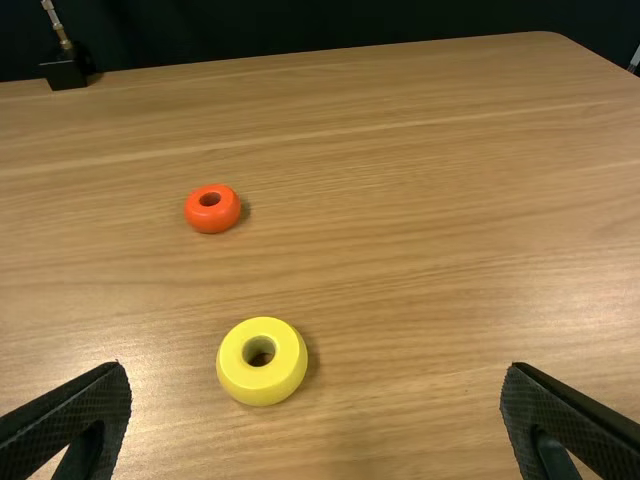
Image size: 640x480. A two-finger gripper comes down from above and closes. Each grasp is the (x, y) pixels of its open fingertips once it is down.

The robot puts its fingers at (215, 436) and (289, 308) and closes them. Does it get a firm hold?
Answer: Yes

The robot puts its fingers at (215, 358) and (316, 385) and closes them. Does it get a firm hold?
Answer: Yes

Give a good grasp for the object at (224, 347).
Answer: [[201, 389], [324, 349]]

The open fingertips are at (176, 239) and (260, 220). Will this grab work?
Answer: No

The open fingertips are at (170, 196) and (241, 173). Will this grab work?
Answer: No

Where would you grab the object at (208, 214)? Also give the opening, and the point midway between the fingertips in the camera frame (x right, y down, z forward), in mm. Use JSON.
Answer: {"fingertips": [[173, 225], [253, 204]], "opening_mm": 65, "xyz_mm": [-79, -22, 310]}

